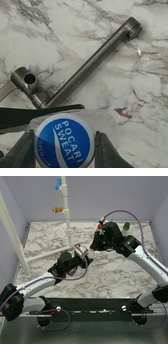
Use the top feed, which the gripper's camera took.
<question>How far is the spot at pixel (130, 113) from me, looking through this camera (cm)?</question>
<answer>42.1</answer>
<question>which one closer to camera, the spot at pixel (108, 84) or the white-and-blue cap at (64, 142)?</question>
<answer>white-and-blue cap at (64, 142)</answer>
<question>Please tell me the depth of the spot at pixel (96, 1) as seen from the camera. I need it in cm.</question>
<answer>44.5</answer>
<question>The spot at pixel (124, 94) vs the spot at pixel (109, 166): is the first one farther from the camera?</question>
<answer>Yes.</answer>
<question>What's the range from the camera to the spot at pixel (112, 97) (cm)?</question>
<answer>43.1</answer>
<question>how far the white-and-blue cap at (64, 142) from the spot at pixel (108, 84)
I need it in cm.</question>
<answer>30.1</answer>
